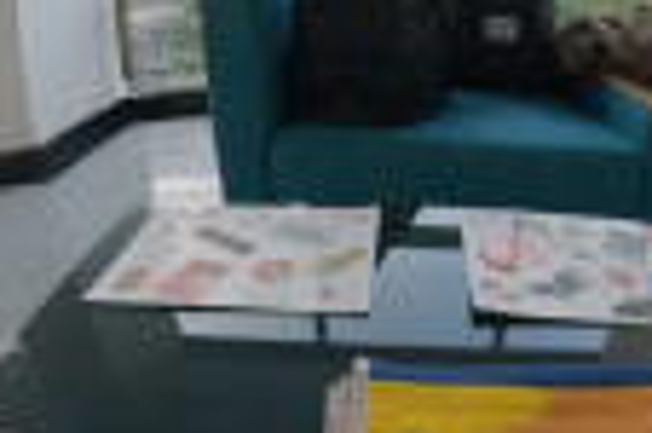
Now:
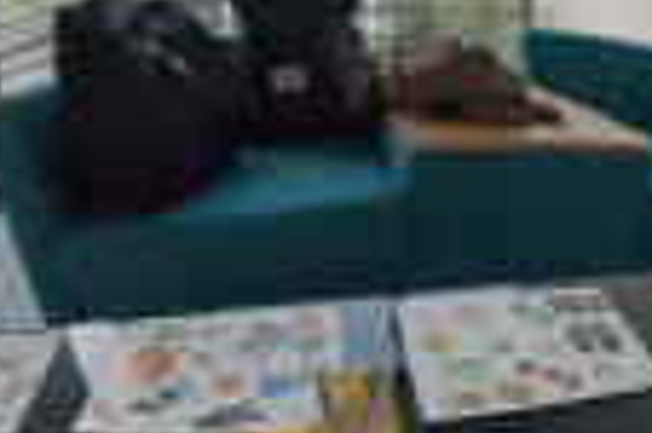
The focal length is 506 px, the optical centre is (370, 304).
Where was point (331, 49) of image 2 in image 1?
[542, 9]
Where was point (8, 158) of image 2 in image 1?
[229, 45]
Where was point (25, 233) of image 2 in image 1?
[233, 127]
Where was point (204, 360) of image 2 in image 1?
[583, 255]
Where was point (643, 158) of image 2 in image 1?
out of view
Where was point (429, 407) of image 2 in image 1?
out of view
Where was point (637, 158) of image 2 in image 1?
out of view
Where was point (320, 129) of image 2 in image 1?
[526, 83]
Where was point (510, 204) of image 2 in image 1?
out of view
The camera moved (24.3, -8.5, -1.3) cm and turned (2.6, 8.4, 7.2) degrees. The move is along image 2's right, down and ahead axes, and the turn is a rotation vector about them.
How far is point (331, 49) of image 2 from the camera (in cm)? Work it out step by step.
In image 1: (542, 9)
Lens distortion: too large to triangulate
Depth ≈ 102.5 cm
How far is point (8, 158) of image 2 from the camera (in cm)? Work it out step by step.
In image 1: (229, 45)
Lens distortion: too large to triangulate
Depth ≈ 63.8 cm
